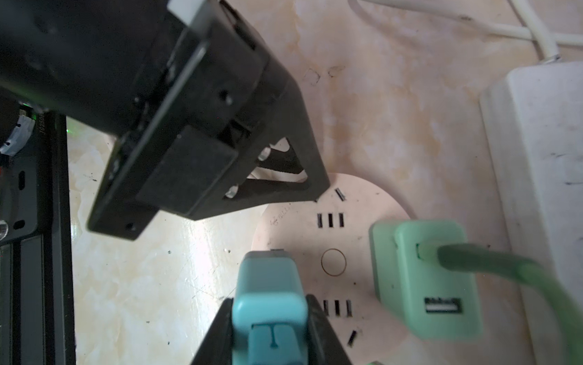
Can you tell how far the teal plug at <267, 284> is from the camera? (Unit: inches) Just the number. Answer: 3.3
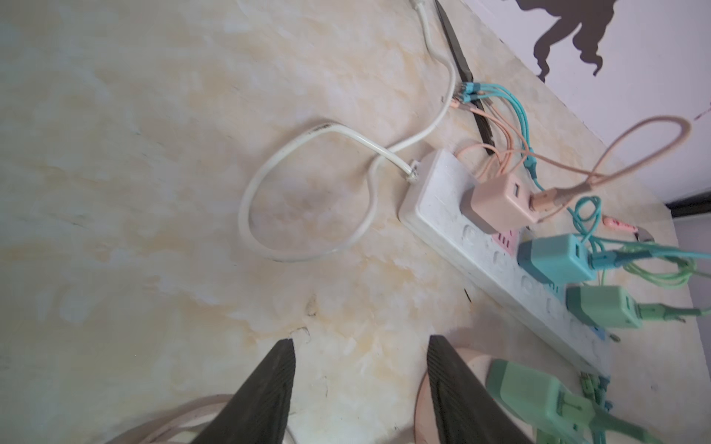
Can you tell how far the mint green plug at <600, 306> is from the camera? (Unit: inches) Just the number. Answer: 9.6
